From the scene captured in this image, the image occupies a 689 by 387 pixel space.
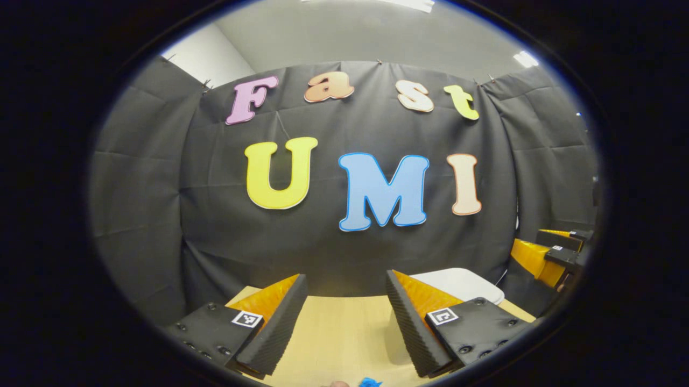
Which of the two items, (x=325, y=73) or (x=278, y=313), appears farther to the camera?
(x=325, y=73)

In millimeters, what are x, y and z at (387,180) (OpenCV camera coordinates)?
(175, -84, 665)

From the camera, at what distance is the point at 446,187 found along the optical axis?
0.671 metres

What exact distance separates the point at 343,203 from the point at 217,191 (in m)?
0.597

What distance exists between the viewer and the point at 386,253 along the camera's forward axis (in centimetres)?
66.5

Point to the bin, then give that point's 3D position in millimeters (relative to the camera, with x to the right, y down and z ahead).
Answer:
[457,282], at (332, 275, 363)

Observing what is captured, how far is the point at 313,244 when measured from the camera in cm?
66.4

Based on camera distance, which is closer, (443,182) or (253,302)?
(253,302)

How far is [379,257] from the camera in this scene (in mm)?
665

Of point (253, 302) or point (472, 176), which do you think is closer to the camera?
point (253, 302)

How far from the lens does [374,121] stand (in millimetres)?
670

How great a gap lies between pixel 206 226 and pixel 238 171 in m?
0.365

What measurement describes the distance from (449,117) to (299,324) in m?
1.269

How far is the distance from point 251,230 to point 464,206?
96.5 cm

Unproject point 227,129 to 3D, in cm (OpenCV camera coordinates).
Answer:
(-58.7, -40.3, 66.5)

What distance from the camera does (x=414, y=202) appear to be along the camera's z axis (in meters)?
0.663

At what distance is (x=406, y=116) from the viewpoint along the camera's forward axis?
2.204 feet

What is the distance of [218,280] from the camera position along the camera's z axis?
2.183ft
